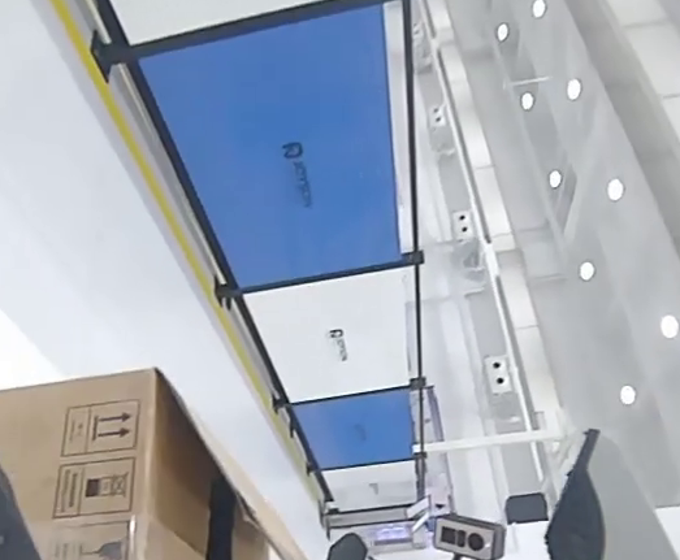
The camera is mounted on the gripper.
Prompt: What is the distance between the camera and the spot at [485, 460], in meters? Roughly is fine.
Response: 6.90 meters

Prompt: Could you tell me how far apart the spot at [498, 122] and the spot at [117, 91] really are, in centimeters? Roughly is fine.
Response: 723 centimeters

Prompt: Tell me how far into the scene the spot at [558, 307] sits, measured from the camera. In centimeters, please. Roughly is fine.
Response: 816 centimeters

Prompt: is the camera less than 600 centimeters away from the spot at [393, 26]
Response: Yes

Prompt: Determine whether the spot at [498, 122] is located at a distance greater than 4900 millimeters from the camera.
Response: Yes

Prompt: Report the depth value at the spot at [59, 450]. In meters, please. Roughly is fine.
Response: 0.37 meters

